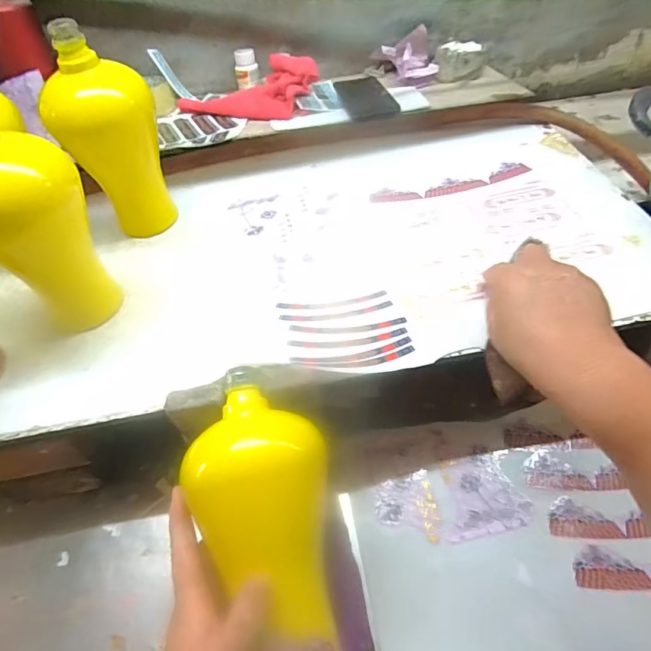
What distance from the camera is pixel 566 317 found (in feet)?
0.978

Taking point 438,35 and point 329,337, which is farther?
point 438,35

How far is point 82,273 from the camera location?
0.414m

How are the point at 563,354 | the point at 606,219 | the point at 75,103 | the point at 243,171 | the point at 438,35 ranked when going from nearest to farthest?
the point at 563,354
the point at 75,103
the point at 606,219
the point at 243,171
the point at 438,35

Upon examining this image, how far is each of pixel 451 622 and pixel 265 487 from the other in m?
0.217

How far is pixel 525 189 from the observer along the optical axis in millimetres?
528

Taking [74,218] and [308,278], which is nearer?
[74,218]

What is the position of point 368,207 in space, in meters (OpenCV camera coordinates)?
(0.052, -0.144, 0.533)

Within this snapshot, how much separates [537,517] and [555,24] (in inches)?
33.11

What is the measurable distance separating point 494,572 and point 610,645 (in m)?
0.094

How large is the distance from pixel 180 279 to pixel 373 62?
57.0cm

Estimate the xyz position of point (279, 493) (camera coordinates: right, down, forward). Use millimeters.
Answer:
(-32, 115, 300)

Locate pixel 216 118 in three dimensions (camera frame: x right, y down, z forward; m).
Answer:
(-0.174, -0.330, 0.698)

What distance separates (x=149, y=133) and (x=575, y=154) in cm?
52.3

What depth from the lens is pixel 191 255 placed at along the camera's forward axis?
50.6 centimetres

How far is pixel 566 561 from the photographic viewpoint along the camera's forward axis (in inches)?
15.40

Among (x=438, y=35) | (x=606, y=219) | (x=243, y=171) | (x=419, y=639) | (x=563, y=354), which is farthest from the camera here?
(x=438, y=35)

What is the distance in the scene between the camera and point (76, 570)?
0.420m

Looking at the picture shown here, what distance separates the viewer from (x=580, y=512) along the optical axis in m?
0.420

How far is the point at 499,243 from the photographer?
47.1 centimetres

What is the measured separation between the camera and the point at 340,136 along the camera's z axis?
640 millimetres

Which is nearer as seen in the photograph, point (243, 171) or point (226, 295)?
point (226, 295)

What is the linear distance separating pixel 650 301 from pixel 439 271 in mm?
192
